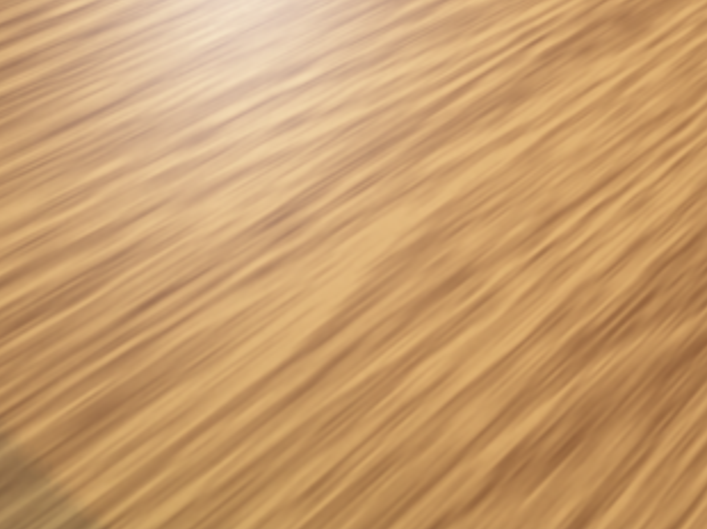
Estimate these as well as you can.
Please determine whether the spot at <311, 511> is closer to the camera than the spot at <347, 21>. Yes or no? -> Yes.
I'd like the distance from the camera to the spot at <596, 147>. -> Roughly 34.4 centimetres.
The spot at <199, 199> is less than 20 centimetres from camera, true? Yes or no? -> No.
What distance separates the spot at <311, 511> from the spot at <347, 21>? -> Roughly 17.9 centimetres.
